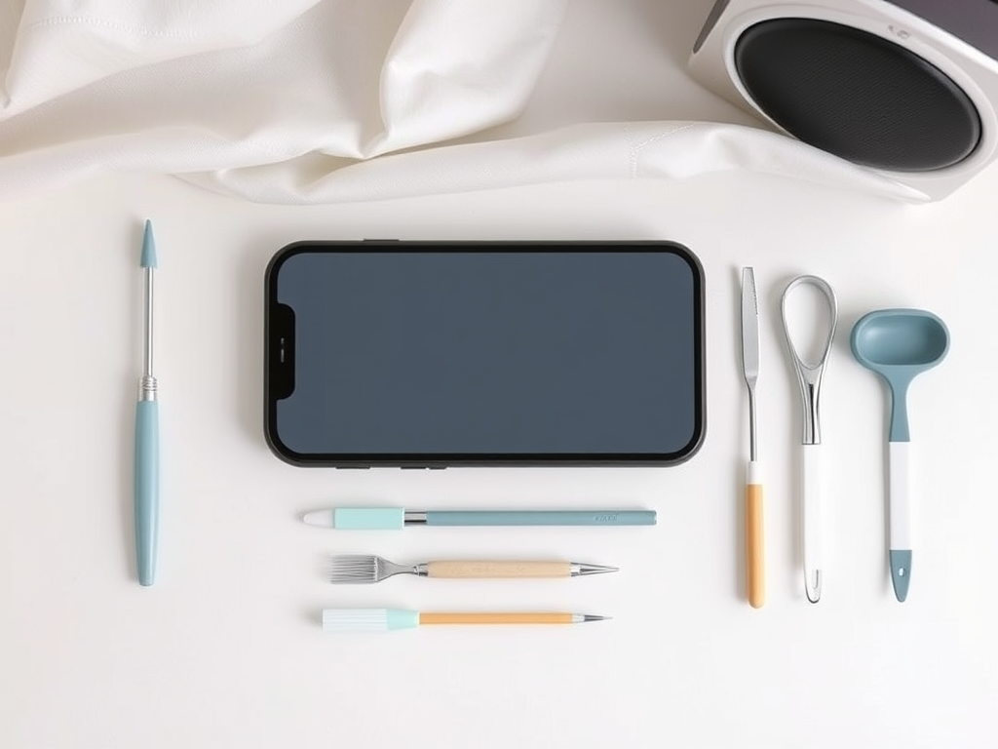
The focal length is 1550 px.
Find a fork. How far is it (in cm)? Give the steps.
Pixel: (453, 569)
Edges: (331, 569), (615, 569)
Size in the image = 615 - 331 = 284 px
Real size ≈ 9.7 cm
Depth = focal length × real size / size in the image = 1550 × 9.7 / 284 = 52.9 cm
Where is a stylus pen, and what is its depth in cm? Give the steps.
Pixel: (147, 440)
Edges: (147, 220), (147, 583)
Size in the image = 583 - 220 = 363 px
Real size ≈ 12.3 cm
Depth = focal length × real size / size in the image = 1550 × 12.3 / 363 = 52.5 cm
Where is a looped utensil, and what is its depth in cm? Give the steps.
Pixel: (809, 428)
Edges: (809, 276), (813, 602)
Size in the image = √((813 - 809)² + (602 - 276)²) = 326 px
Real size ≈ 11.1 cm
Depth = focal length × real size / size in the image = 1550 × 11.1 / 326 = 52.8 cm
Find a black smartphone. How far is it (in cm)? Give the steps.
Pixel: (483, 354)
Edges: (264, 354), (702, 354)
Size in the image = 702 - 264 = 438 px
Real size ≈ 14.8 cm
Depth = focal length × real size / size in the image = 1550 × 14.8 / 438 = 52.4 cm
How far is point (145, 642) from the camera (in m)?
0.533
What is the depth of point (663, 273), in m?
0.528
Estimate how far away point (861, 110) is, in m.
0.483
